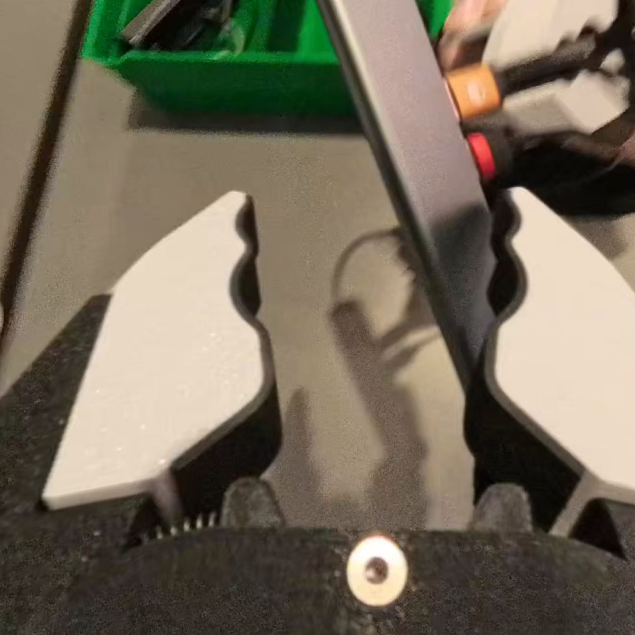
What distance separates the dark grey hub at (406, 122) from the camera? (in mm) Answer in JSON.
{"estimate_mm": 122}
What distance separates the spot at pixel (478, 629) from the camera? (in mm) Answer in JSON.
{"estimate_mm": 50}
What distance separates the red plug at (481, 150) from the camera? (in mm) Answer in JSON.
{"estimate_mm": 136}
What distance separates the orange plug at (475, 91) from the camera? (in mm) Answer in JSON.
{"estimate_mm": 133}
